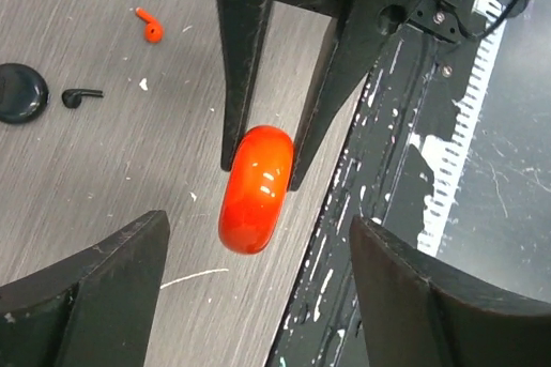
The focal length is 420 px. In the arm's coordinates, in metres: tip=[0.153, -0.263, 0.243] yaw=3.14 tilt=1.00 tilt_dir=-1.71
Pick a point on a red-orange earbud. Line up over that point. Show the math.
Red-orange earbud: pixel (152, 31)
Where the gripper would land: (257, 220)
Offset right in the image: about -0.050 m
Offset up in the image: about 0.161 m
Image right, in the arm's axes = (cos(yaw), sin(yaw)) = (cos(3.14), sin(3.14)) = (-1.000, 0.002)
Image up, in the arm's axes = (-sin(yaw), cos(yaw)) = (-0.002, -1.000)
Move = offset right * image right + offset up * image up = -0.050 * (-1.000, 0.002) + 0.161 * (-0.002, -1.000) = (0.050, -0.161) m
Goal = tip + move = (0.153, -0.263) + (0.050, -0.161) = (0.203, -0.424) m
Length of the move = sqrt(0.050^2 + (-0.161)^2) = 0.169 m
Lined up before the move (within 0.02 m)? 0.169 >= 0.02, so no
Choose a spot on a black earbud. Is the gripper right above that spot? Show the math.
Black earbud: pixel (72, 96)
Where the gripper would land: (257, 220)
Offset right in the image: about -0.111 m
Offset up in the image: about 0.097 m
Image right, in the arm's axes = (cos(yaw), sin(yaw)) = (cos(3.14), sin(3.14)) = (-1.000, 0.002)
Image up, in the arm's axes = (-sin(yaw), cos(yaw)) = (-0.002, -1.000)
Move = offset right * image right + offset up * image up = -0.111 * (-1.000, 0.002) + 0.097 * (-0.002, -1.000) = (0.111, -0.097) m
Goal = tip + move = (0.153, -0.263) + (0.111, -0.097) = (0.264, -0.360) m
Length of the move = sqrt(0.111^2 + (-0.097)^2) = 0.147 m
Lined up (within 0.02 m)? 0.147 >= 0.02, so no
